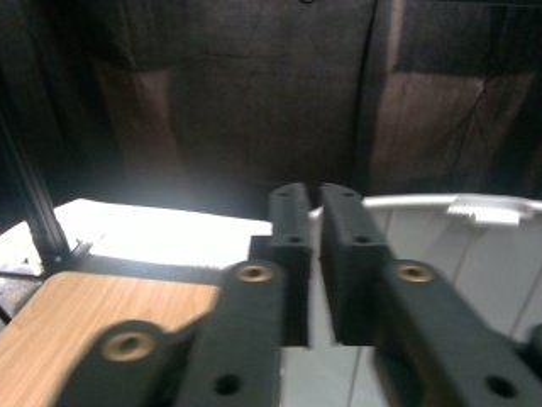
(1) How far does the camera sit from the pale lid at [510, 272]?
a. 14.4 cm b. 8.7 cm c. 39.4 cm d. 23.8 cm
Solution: a.
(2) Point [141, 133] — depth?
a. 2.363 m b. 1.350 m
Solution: b.
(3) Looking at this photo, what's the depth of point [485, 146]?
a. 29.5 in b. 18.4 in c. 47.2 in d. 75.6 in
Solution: c.
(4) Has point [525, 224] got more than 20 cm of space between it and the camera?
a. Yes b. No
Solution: b.
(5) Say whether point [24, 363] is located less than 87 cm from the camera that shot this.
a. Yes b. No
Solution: a.
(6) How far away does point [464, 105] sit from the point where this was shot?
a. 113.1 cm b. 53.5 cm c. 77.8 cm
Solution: a.
